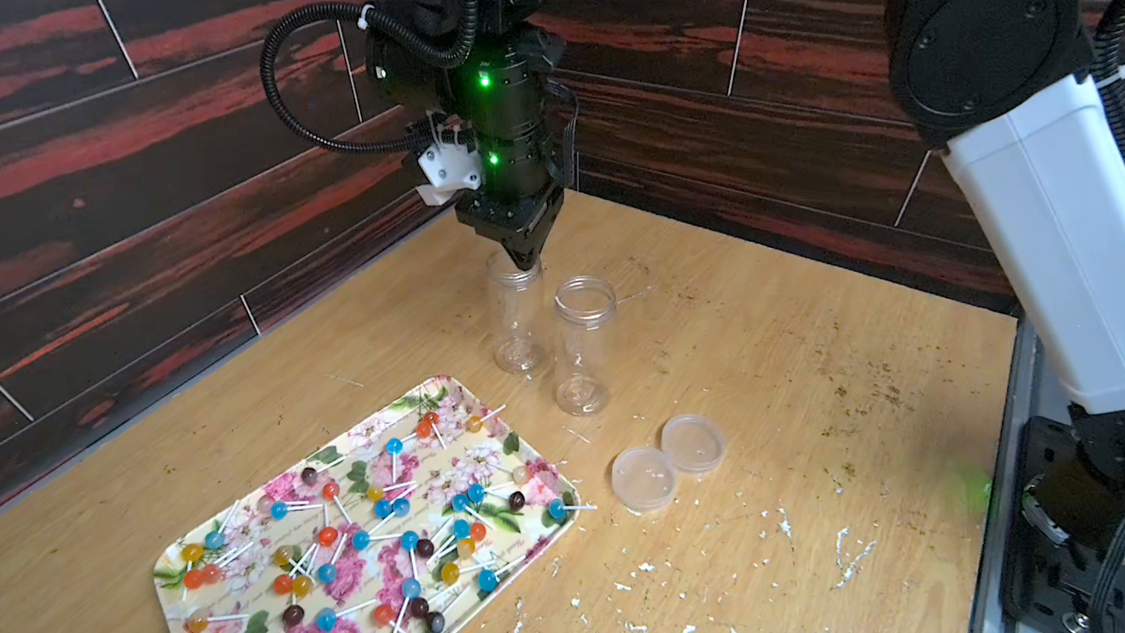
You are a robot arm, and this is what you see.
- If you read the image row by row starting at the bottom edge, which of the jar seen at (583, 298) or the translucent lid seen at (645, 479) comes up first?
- The translucent lid
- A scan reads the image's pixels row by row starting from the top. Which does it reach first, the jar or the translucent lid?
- The jar
